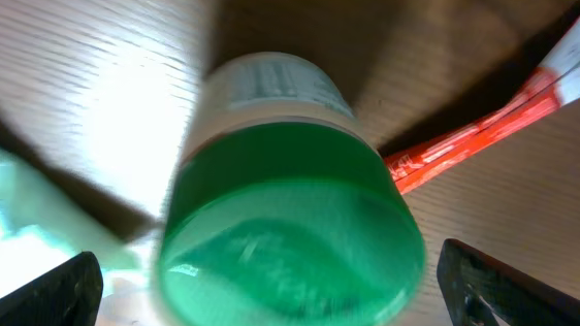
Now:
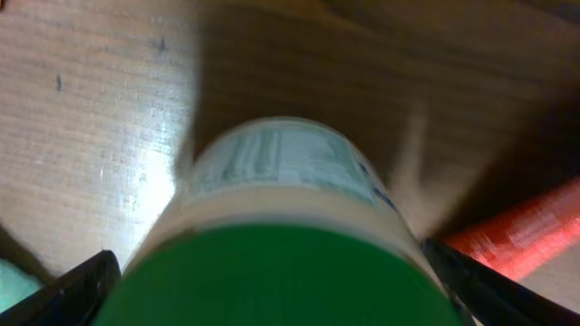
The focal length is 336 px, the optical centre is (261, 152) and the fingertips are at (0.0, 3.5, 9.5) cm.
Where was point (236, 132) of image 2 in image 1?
[248, 60]
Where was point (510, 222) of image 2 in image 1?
[426, 149]
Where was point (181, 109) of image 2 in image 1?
[196, 34]
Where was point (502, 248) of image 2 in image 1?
[416, 164]
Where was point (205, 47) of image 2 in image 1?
out of view
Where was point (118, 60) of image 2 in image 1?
out of view
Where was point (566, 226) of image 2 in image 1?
[456, 152]
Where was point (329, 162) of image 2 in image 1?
[325, 91]
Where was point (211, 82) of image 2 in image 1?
[227, 14]
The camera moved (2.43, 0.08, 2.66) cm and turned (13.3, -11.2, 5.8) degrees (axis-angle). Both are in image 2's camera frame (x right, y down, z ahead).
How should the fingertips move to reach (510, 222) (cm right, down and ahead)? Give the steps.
In image 1: (426, 149)
Lens distortion: small, but the point shifts too little to triangulate reliably
Depth ≈ 9.8 cm
Right of the camera = (x - centre x) · depth / focal length = (510 - 261) · 9.8 / 336 = 7.3 cm
Down from the camera = (y - centre y) · depth / focal length = (222 - 152) · 9.8 / 336 = 2.0 cm
From the fingertips = (right, down, depth) - fingertips = (7.3, 2.0, 9.8) - (0.0, 3.5, 9.5) = (7.3, -1.5, 0.3) cm
Would closing now pinch that exact spot? no
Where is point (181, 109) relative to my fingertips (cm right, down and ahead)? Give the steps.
In image 1: (196, 34)
Lens distortion: small
Corrected for the turn = (196, 34) rotated by (-13.3, 11.2, -5.8) degrees = (257, 121)
Shift in x = 257 - 181 = 76 px
Pixels from centre = 257 - 261 = -4 px
Depth = (focal length · move right - pixels from centre · move ahead) / shift = (336 · 2.43 - (-4) · 2.66) / 76 = (816.48 - (-10.64)) / 76 = 827.12 / 76 = 10.9 cm
Right of the camera = (x - centre x) · depth / focal length = (181 - 261) · 10.9 / 336 = -2.6 cm
Down from the camera = (y - centre y) · depth / focal length = (109 - 152) · 10.9 / 336 = -1.4 cm
From the fingertips = (right, down, depth) - fingertips = (-2.6, -1.4, 10.9) - (0.0, 3.5, 9.5) = (-2.6, -4.9, 1.4) cm
Would closing now pinch that exact spot? no
